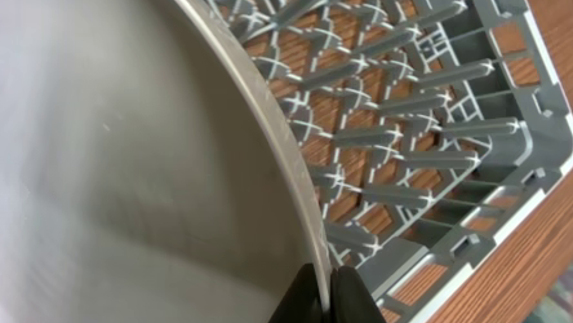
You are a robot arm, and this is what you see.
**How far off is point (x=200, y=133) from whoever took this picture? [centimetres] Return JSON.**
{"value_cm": 10}

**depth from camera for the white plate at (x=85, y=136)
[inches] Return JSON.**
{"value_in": 4}

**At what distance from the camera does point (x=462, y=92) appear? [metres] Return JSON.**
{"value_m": 0.39}

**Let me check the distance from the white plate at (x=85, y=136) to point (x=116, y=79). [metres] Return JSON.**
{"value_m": 0.02}

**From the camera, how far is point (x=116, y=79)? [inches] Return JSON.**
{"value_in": 4}

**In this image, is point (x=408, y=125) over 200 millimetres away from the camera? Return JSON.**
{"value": true}

